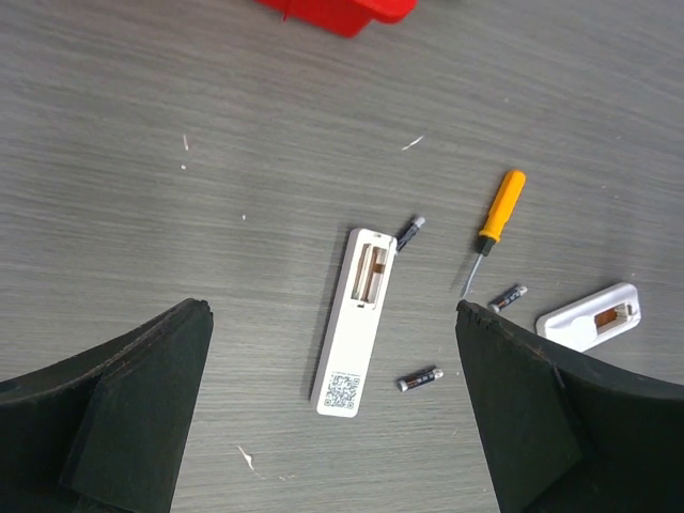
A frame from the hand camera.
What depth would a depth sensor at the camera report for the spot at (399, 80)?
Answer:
Approx. 36 centimeters.
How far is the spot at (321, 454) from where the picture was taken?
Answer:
Approx. 35 centimeters.
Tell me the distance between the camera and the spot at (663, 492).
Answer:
Approx. 6 centimeters.
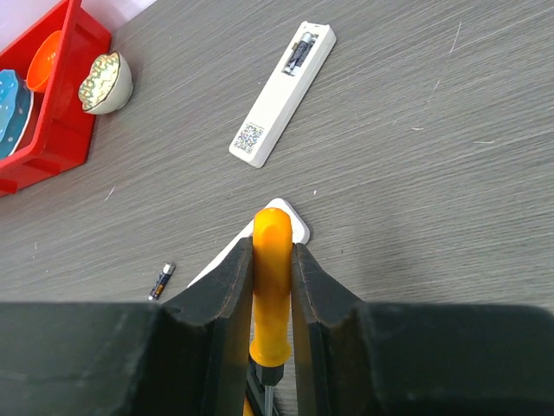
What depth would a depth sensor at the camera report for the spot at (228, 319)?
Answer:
Approx. 6 centimeters.
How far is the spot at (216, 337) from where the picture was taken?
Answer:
Approx. 5 centimeters.
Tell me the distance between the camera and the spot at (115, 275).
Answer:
Approx. 40 centimeters.
